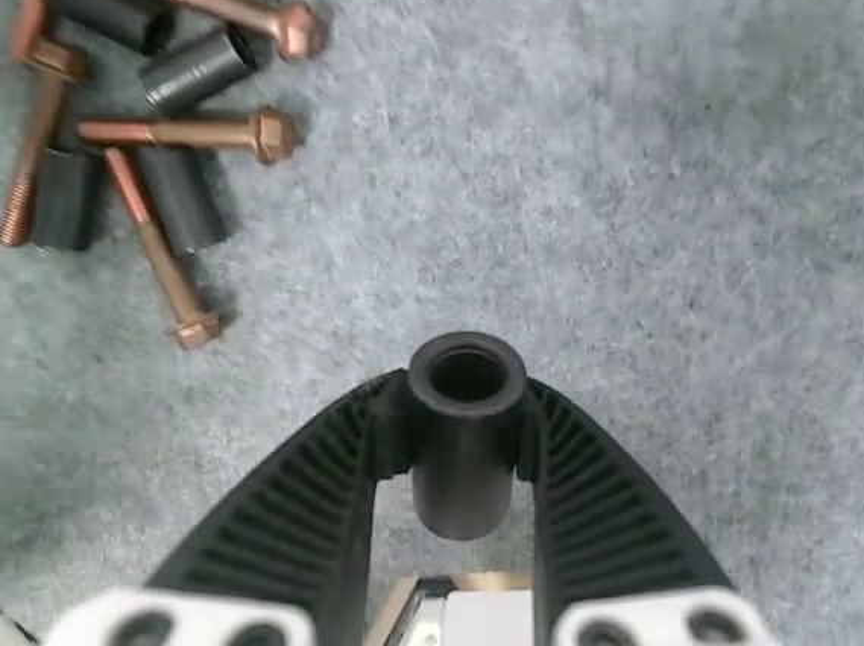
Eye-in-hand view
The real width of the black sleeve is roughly 1.8 centimeters.
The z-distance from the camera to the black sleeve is 12.4 centimeters.
